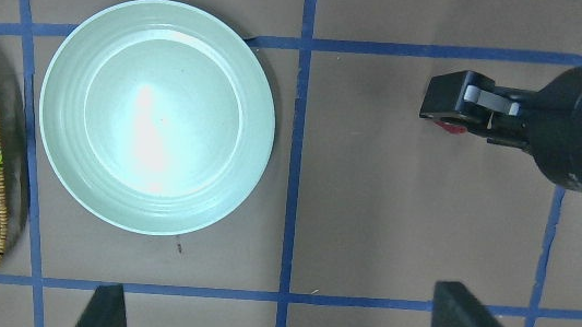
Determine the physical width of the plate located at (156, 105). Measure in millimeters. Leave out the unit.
196
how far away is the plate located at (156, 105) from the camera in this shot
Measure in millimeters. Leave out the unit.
441
